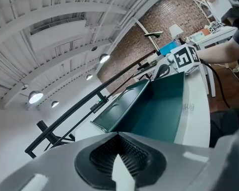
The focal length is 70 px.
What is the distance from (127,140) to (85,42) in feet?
11.085

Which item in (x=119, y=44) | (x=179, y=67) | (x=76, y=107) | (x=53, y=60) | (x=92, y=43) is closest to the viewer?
(x=179, y=67)

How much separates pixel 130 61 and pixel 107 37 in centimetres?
165.2

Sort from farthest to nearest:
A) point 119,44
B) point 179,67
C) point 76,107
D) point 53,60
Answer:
point 119,44, point 53,60, point 76,107, point 179,67

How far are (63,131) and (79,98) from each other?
1.992 metres

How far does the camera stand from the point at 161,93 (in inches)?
10.73

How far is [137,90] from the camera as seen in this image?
10.90 inches

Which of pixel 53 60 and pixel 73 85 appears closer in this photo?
pixel 53 60

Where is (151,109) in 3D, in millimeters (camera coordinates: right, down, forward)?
(107, 47, 240)

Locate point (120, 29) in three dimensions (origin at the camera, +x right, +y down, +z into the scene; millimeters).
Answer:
(107, -3005, 2812)

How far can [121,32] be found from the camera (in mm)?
2859

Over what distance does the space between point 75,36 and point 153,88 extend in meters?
2.696

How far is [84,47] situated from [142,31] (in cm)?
252.3

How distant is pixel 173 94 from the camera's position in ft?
0.741

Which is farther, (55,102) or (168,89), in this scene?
(55,102)

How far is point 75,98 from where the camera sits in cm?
391.8

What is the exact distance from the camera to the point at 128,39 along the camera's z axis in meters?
3.114

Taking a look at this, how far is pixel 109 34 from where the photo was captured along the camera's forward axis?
2932 mm

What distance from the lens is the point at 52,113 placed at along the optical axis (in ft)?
10.114

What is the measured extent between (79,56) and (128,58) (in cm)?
232.6

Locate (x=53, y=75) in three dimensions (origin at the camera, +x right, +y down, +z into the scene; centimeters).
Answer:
(-286.8, -89.3, 253.0)

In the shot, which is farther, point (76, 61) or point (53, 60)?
point (76, 61)

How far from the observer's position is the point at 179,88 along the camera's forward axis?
0.221 meters
